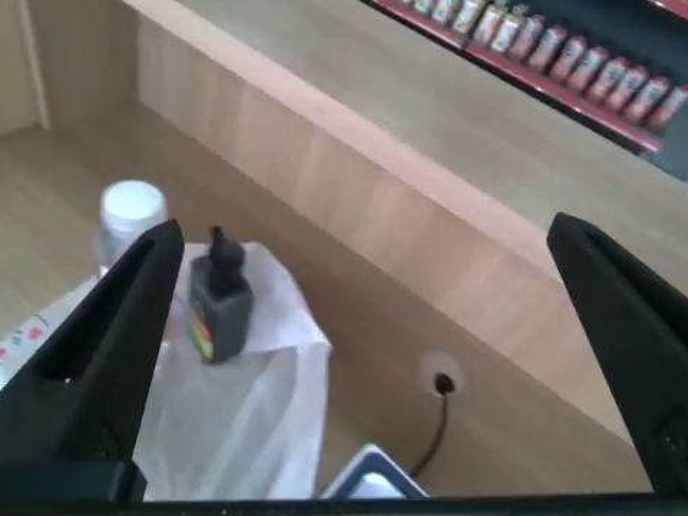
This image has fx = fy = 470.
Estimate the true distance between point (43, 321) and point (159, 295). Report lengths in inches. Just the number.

12.5

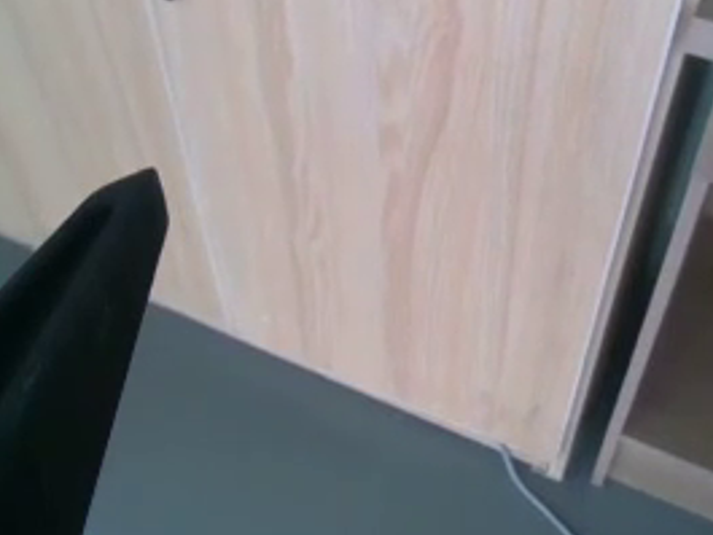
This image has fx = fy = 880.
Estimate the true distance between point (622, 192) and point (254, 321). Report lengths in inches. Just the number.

20.9

